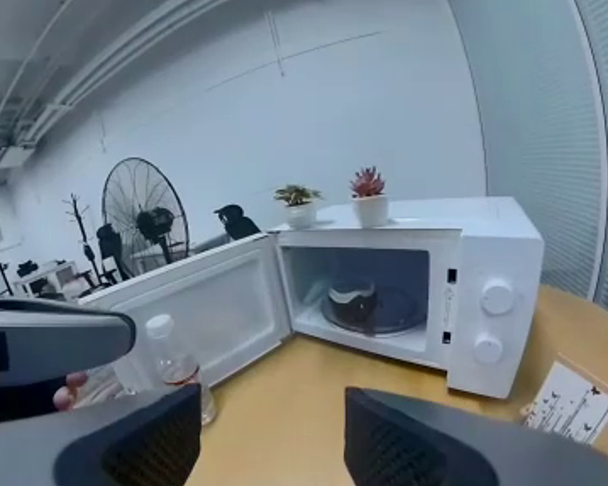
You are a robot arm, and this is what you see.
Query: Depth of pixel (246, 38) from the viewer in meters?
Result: ~1.99 meters
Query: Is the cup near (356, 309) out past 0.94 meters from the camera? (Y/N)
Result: N
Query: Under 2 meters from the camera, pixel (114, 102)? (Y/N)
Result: N
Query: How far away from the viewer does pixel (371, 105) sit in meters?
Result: ~1.85 meters
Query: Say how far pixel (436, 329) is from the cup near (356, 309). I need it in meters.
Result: ~0.15 meters
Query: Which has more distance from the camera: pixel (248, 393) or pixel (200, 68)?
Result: Pixel (200, 68)
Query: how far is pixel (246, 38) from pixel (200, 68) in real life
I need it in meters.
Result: ~0.54 meters
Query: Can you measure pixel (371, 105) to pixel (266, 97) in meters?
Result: ~0.90 meters
